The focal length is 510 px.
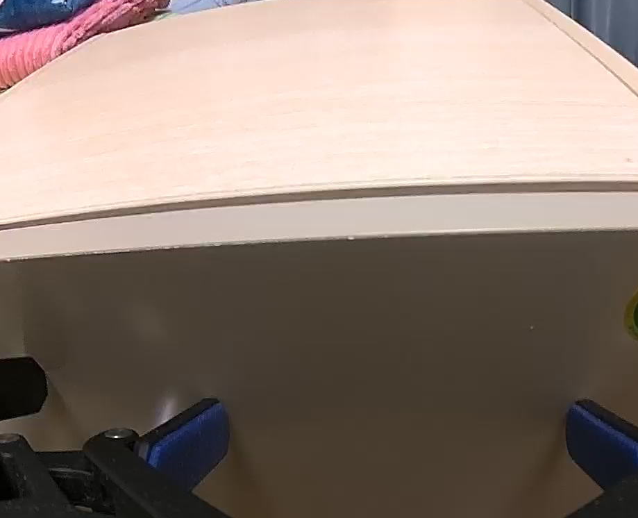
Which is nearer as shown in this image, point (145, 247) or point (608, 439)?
point (608, 439)

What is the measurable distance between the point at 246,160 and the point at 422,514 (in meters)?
0.128

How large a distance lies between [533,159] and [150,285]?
10.0 cm

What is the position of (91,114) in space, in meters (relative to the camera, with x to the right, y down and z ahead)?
(-0.106, -0.065, 0.215)

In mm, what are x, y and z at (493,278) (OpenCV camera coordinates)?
(39, 4, 112)

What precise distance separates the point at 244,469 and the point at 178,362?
4.8 centimetres

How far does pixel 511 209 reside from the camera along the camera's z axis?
0.110 meters

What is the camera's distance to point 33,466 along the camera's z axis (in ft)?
0.250

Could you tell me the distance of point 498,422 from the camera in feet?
0.424

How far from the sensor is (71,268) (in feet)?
0.379

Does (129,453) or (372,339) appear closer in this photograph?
(129,453)

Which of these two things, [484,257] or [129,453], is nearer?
[129,453]

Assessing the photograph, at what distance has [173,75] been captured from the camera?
24.2cm

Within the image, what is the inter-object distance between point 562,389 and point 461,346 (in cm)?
3.2

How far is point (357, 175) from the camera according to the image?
0.422 feet

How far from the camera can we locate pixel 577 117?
0.142 m

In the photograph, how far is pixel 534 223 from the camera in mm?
105

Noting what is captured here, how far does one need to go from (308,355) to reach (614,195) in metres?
0.084

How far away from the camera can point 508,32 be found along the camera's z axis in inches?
9.02

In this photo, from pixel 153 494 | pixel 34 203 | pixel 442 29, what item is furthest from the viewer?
pixel 442 29

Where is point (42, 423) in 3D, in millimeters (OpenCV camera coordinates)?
(-98, 54, 156)

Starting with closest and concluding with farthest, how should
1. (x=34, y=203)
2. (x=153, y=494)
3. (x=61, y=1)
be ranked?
(x=153, y=494) → (x=34, y=203) → (x=61, y=1)

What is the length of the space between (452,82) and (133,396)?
0.485 ft
